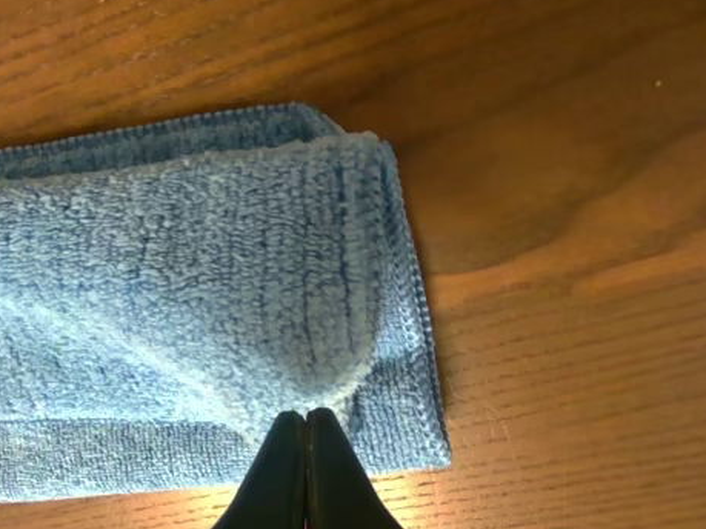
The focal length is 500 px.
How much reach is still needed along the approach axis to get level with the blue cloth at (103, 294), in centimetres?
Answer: 3.5 centimetres
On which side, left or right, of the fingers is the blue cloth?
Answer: left
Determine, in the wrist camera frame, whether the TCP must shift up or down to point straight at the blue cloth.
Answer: up
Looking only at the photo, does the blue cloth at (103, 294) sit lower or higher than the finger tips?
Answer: higher
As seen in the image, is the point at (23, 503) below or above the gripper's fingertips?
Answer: below
